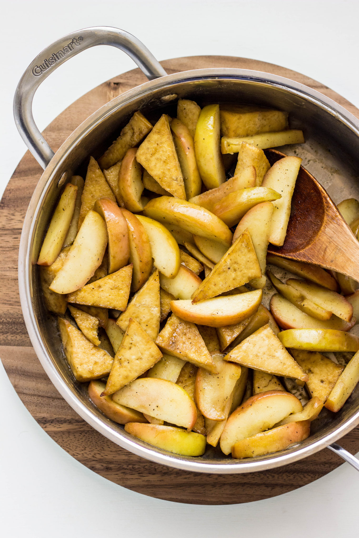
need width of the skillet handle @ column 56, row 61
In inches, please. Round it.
approximately 4 inches
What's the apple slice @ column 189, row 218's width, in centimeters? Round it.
approximately 2 centimeters
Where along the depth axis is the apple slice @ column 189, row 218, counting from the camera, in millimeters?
approximately 394 millimeters
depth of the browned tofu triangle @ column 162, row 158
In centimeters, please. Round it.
approximately 41 centimeters
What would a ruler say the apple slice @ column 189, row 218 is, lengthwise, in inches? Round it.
approximately 3 inches
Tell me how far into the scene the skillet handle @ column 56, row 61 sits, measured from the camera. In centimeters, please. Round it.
approximately 36 centimeters
